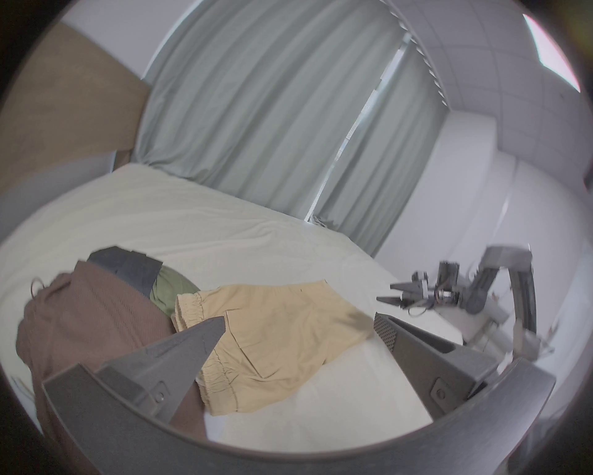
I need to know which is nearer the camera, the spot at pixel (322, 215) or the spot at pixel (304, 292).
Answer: The spot at pixel (304, 292) sits closer.
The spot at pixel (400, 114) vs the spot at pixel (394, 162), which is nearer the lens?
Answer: The spot at pixel (400, 114) is in front.
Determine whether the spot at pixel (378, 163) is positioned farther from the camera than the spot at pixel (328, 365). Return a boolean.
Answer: True
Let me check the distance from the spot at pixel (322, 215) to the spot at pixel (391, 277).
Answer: roughly 0.83 meters
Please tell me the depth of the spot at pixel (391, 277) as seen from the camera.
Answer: Around 1.14 meters.
